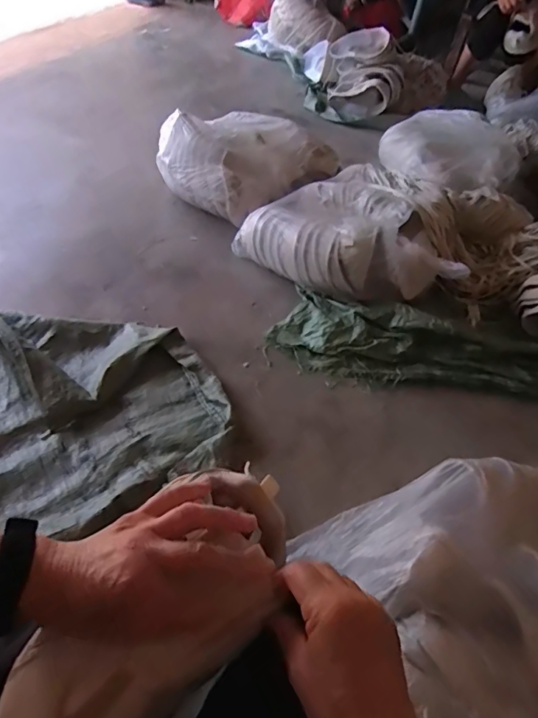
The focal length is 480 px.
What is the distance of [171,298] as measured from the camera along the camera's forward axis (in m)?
1.218

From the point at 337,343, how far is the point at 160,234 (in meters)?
0.619

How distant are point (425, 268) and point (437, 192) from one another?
0.214m

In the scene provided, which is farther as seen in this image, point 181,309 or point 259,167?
point 259,167

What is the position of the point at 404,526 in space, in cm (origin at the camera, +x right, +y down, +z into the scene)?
(19.1, 23.4, 68.7)

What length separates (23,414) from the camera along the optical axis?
93.7 cm

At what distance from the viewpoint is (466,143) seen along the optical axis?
63.33 inches

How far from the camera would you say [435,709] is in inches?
21.05

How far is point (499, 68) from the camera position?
7.193 feet

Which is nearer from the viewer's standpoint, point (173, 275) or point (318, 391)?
point (318, 391)

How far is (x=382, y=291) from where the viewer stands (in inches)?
46.56

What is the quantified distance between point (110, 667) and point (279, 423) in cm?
63.8

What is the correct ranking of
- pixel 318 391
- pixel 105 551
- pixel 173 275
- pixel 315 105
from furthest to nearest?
pixel 315 105 → pixel 173 275 → pixel 318 391 → pixel 105 551

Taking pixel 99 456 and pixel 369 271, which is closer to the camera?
pixel 99 456

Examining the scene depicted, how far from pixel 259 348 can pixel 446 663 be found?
70.5cm

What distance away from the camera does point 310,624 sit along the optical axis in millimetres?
311

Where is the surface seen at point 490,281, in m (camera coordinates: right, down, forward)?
(0.583, -0.206, 1.267)

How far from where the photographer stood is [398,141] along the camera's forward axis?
1749 mm

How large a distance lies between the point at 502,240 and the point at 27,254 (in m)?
1.288

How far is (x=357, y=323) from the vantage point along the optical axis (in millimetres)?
1145

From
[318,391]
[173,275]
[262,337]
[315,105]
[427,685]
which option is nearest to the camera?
[427,685]

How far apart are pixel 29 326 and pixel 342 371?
2.313ft

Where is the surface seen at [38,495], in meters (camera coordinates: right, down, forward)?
(-0.404, 0.238, 0.858)
